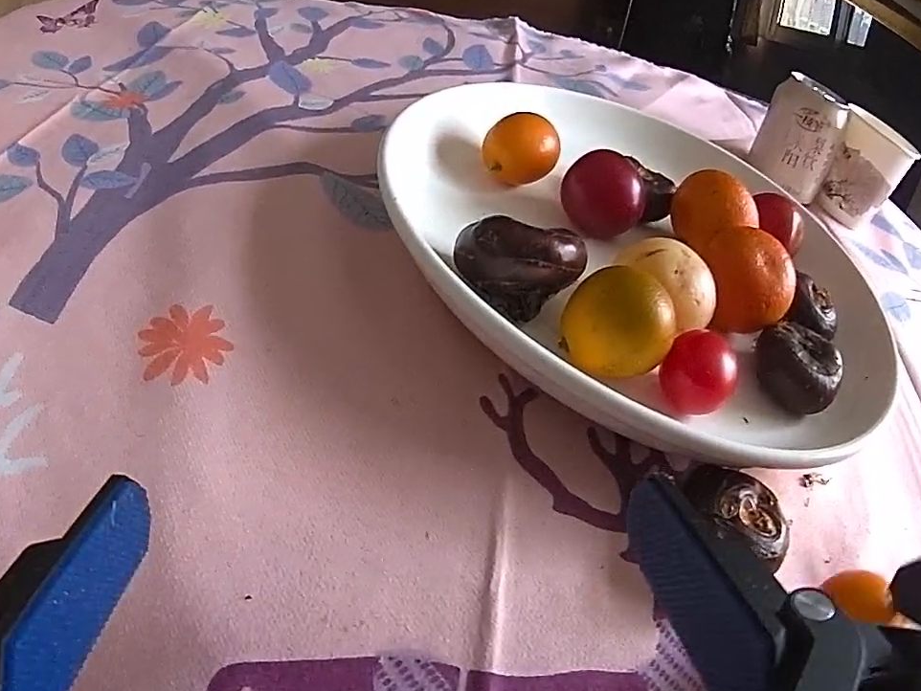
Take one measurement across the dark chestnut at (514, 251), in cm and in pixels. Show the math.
Real size ~ 3.4 cm
Edge pixels: (482, 219), (556, 292)
Size in pixels = sqrt((556 - 482)**2 + (292 - 219)**2) = 104 px
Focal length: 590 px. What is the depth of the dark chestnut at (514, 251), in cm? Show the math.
Depth = focal length * real size / size in pixels = 590 * 3.4 / 104 = 19.3 cm
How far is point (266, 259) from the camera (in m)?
0.218
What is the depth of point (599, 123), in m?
0.319
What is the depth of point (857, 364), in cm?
20.4
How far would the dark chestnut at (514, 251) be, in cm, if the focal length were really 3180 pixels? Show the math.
Depth = focal length * real size / size in pixels = 3180 * 3.4 / 104 = 104.0 cm
